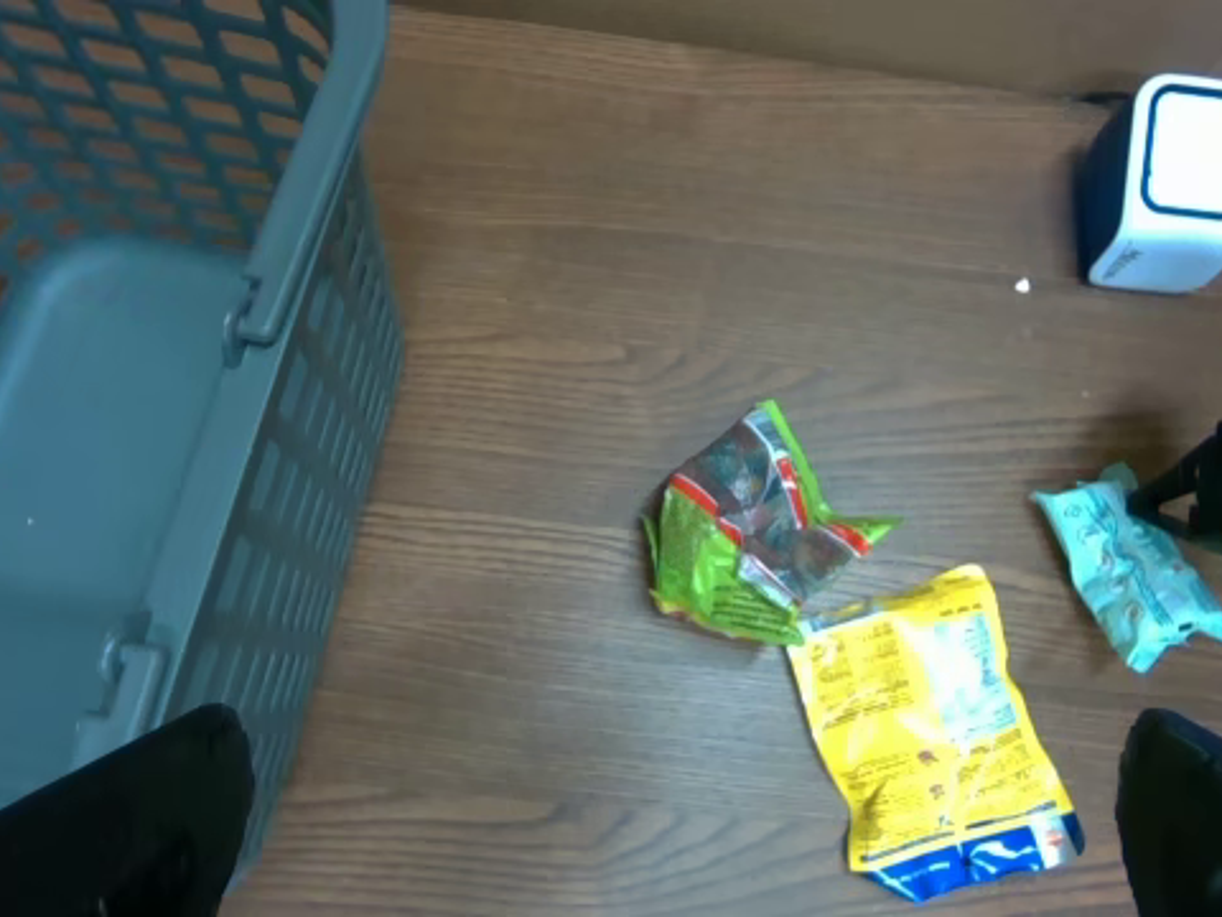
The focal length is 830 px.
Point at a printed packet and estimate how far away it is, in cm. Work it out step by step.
Position in the image: (938, 762)
Edge pixels: (833, 779), (1025, 711)
Apparent size = √((1025 - 833)² + (779 - 711)²) = 204 px
True size ≈ 12.5 cm
Distance from the camera = focal length × true size / apparent size = 830 × 12.5 / 204 = 50.9 cm
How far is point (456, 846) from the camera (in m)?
0.460
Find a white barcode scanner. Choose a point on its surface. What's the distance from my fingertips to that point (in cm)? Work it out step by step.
Where the fingertips would meet: pixel (666, 753), depth ≈ 9.5 cm
White barcode scanner: pixel (1169, 166), depth ≈ 54.6 cm
Ahead = object depth - fingertip depth = 54.6 - 9.5 = 45.1 cm
Right of the fingertips ≈ 33.1 cm
Down from the fingertips ≈ -23.0 cm
Total distance = √(ahead² + right² + down²) = √(45.1² + 33.1² + (-23.0)²) = 60.5 cm
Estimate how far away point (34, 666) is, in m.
0.444
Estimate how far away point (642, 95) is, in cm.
61.0
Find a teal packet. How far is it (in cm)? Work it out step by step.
Position in the image: (1146, 597)
Edge pixels: (1084, 601), (1173, 541)
Apparent size = √((1173 - 1084)² + (601 - 541)²) = 107 px
True size ≈ 6.7 cm
Distance from the camera = focal length × true size / apparent size = 830 × 6.7 / 107 = 52.0 cm
